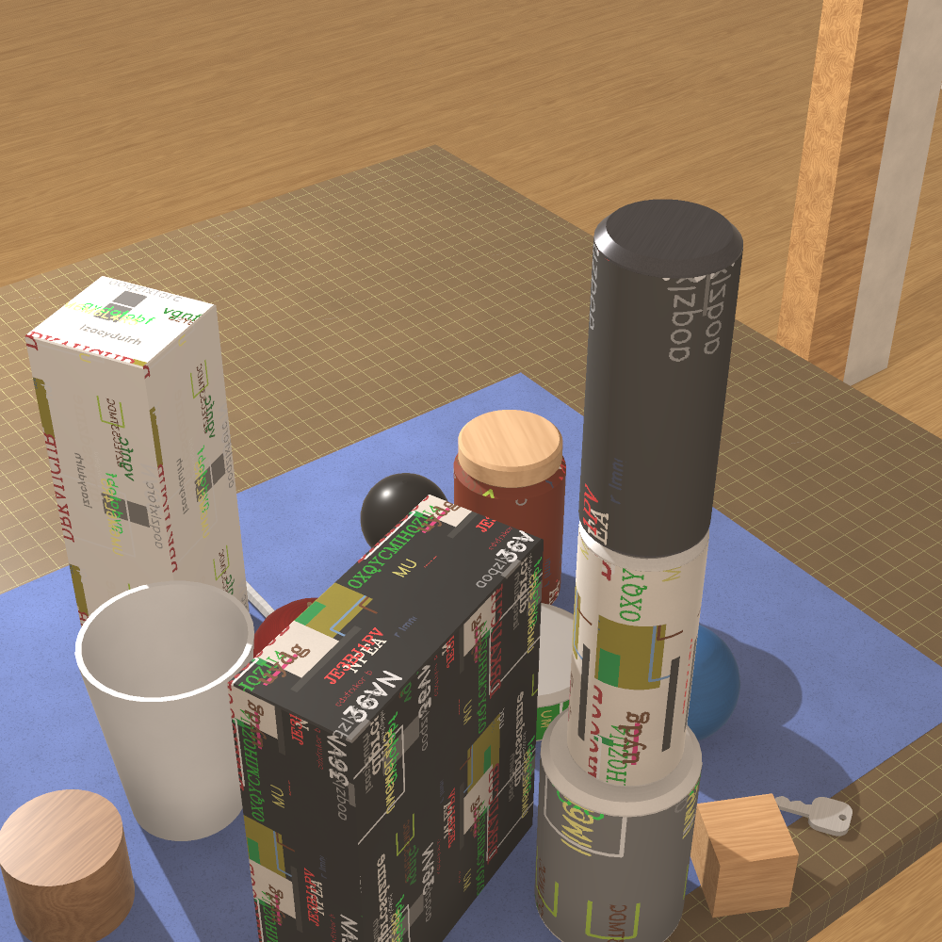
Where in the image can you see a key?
(820,814)

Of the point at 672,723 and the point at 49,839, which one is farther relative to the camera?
the point at 49,839

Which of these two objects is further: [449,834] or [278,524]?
[278,524]

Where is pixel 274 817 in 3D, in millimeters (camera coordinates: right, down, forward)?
(-84, 147, 677)

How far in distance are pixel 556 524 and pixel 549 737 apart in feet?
0.702

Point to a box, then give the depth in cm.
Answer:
(394,735), 64.7 cm

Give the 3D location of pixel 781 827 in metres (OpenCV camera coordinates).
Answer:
(0.152, 0.175, 0.781)

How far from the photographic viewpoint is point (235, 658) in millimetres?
818

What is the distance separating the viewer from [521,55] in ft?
13.006

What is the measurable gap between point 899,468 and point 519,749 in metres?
0.429

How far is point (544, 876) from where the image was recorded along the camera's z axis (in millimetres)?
760

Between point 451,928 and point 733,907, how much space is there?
13.9cm

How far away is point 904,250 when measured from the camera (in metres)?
2.673

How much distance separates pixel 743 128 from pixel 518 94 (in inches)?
21.30

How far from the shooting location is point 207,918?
2.575 feet

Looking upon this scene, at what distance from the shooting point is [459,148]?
353.9cm

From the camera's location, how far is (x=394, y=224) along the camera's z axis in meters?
1.361

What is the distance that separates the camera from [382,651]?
0.657 m

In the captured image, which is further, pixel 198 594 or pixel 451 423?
pixel 451 423
